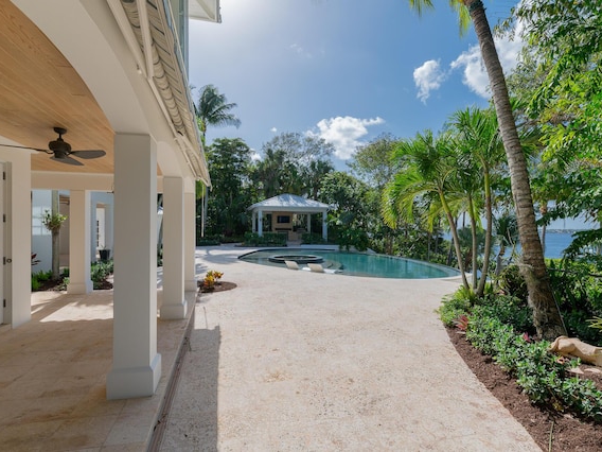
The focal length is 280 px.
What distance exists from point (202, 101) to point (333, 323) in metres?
24.4

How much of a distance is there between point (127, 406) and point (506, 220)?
9940 mm

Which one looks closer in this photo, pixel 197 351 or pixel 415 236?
pixel 197 351

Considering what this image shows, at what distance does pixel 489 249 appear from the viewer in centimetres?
529

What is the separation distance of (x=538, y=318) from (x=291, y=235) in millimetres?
23474

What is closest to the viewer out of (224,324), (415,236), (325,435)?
(325,435)

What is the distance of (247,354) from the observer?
3.97 meters

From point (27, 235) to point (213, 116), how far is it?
2160 centimetres

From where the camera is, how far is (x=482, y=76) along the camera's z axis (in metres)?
8.43

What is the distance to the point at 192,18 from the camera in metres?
6.14

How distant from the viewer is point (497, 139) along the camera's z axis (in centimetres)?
502

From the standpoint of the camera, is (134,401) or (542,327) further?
(542,327)

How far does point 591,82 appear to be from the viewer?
384 centimetres

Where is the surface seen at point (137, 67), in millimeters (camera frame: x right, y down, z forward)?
(-1202, -1169, 2126)

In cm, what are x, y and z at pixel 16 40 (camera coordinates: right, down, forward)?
(-190, -124, 196)

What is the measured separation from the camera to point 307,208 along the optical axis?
23460 millimetres

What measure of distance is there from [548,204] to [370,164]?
1632cm

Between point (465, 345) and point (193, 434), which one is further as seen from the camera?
point (465, 345)

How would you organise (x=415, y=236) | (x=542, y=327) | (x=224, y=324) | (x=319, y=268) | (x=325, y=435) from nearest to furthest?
(x=325, y=435) → (x=542, y=327) → (x=224, y=324) → (x=319, y=268) → (x=415, y=236)

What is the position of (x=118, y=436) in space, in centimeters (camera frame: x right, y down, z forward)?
(-144, 166, 228)

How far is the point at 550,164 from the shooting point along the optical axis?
474 centimetres

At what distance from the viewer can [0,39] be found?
1.96 meters

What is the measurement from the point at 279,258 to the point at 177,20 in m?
13.1
